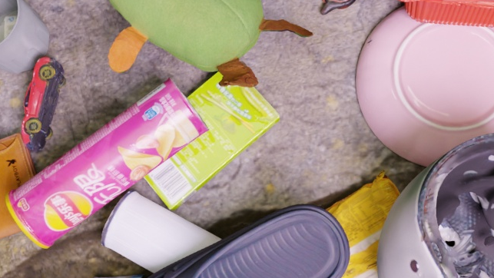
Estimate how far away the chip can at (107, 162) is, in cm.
72.8
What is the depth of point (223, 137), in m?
0.758
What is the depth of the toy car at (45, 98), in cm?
78.7
